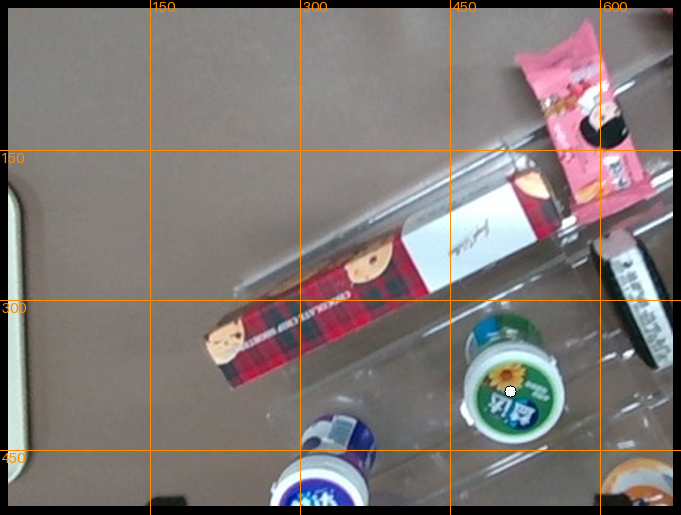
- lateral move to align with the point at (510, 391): Right: 0.046 metres
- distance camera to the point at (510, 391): 0.382 metres
